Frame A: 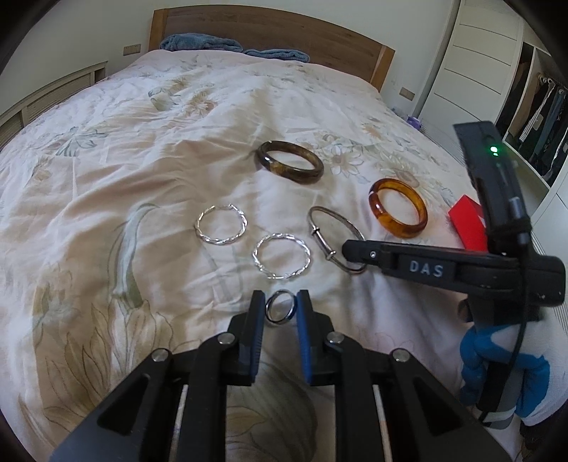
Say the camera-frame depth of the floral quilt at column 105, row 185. 11.8 cm
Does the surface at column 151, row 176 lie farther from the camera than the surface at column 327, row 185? no
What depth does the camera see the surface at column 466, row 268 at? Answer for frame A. 7.2 cm
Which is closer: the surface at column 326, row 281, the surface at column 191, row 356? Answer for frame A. the surface at column 191, row 356
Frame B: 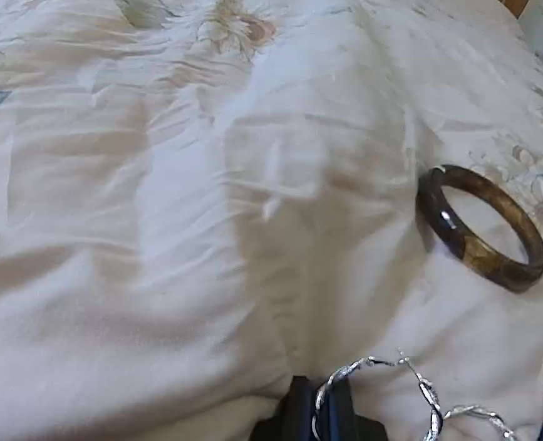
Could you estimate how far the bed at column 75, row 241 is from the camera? 9.3 cm
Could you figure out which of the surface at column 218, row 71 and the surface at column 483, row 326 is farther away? the surface at column 218, row 71
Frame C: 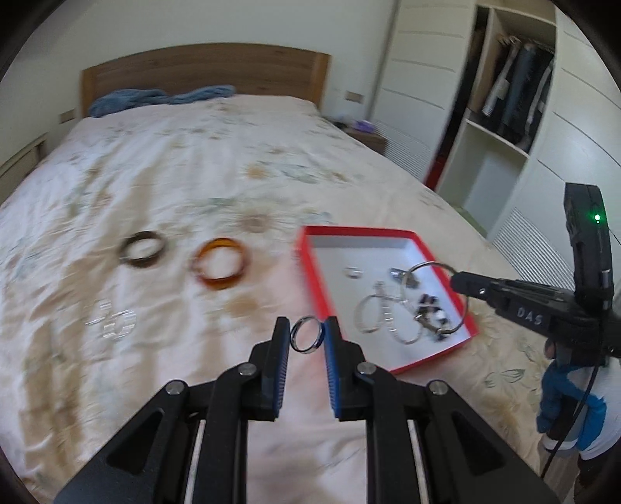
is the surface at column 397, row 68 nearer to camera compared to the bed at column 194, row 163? no
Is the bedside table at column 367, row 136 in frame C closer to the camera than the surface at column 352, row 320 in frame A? no
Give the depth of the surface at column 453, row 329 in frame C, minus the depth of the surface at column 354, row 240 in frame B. 16.1 cm
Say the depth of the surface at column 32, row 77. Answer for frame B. 14.8 cm
